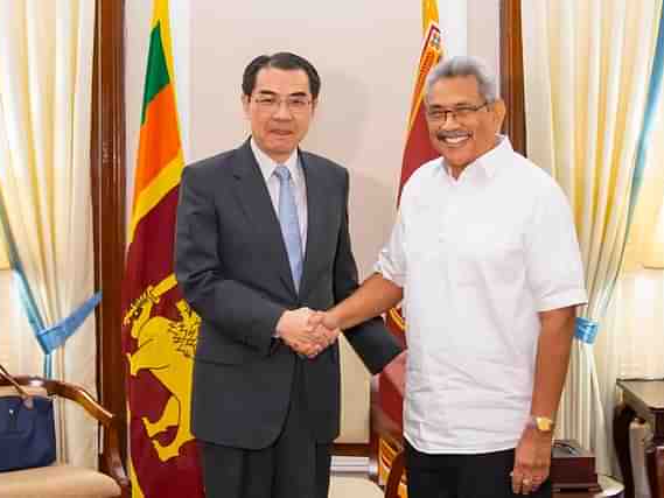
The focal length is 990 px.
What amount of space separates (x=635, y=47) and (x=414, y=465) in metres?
2.28

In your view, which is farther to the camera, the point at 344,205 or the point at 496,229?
the point at 344,205

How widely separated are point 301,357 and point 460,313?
49 cm

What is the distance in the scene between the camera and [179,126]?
378cm

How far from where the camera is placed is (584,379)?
3839mm

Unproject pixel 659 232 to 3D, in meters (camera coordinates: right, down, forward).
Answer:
(1.18, -0.06, 3.59)

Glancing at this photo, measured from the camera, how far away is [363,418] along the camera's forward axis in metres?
3.61

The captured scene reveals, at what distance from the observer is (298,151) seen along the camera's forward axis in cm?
256

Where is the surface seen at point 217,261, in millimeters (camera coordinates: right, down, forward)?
(-276, 31, 2395)

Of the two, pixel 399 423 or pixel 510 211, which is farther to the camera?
pixel 399 423

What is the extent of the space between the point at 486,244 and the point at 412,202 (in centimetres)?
24

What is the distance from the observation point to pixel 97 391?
4.08 metres

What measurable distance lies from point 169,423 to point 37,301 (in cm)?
77

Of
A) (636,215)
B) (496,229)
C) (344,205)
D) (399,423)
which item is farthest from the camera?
(636,215)

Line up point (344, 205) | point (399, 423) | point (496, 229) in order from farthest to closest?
point (399, 423)
point (344, 205)
point (496, 229)

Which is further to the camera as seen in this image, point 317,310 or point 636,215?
point 636,215

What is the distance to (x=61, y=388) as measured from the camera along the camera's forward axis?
12.4 feet

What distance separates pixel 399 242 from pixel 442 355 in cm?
32

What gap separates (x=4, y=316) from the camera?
3954mm

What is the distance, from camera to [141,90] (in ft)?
13.3

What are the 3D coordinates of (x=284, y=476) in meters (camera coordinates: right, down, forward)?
(-0.12, 0.55, 2.41)

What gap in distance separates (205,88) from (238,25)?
11.2 inches

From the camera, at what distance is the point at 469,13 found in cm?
398
